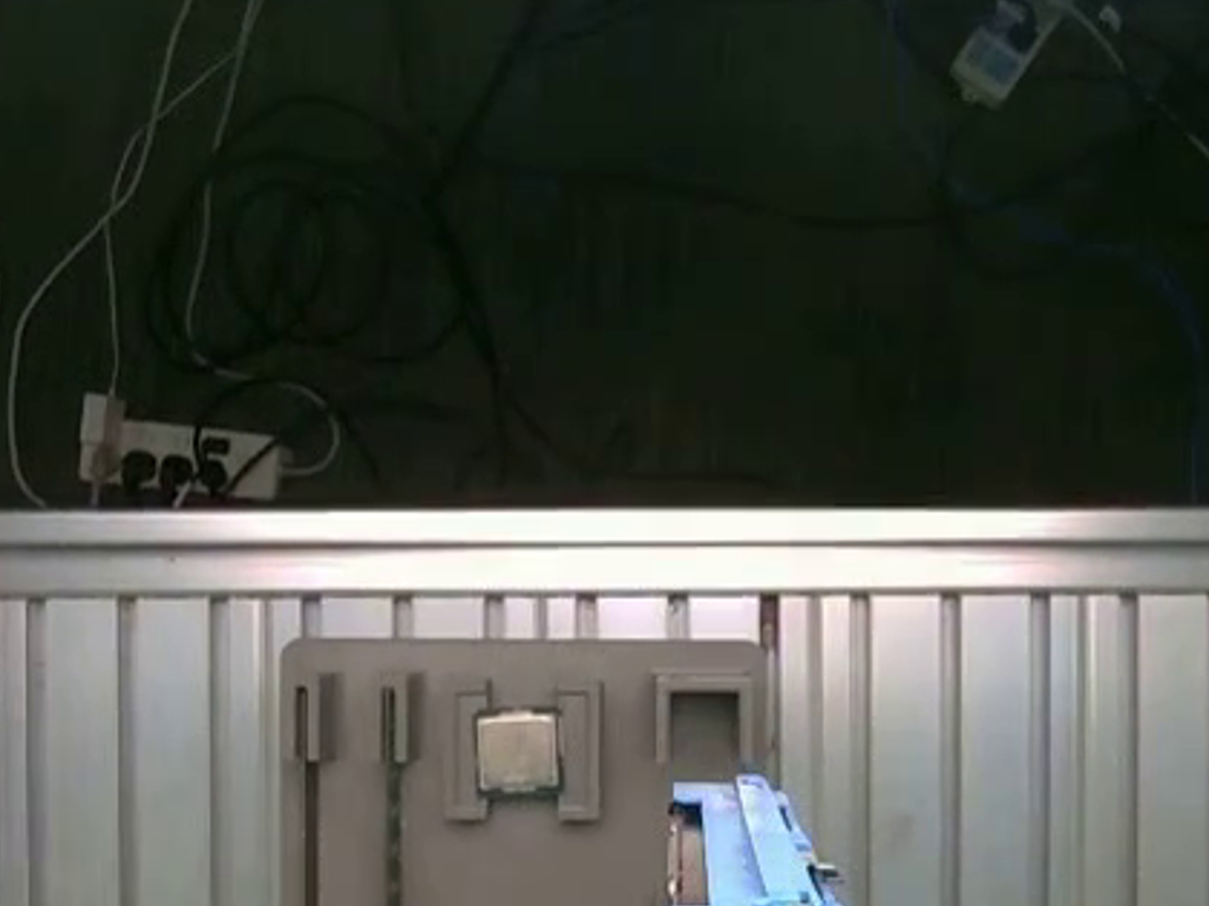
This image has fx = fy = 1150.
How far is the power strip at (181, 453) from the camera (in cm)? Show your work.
Physical size ≈ 21.9 cm
Edges: (81, 437), (283, 470)
Size in the image = √((283 - 81)² + (470 - 437)²) = 205 px
Distance = focal length × physical size / size in the image = 1150 × 21.9 / 205 = 122.9 cm
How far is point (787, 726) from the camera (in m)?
0.497
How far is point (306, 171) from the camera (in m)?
1.295
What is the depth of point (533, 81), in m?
1.299
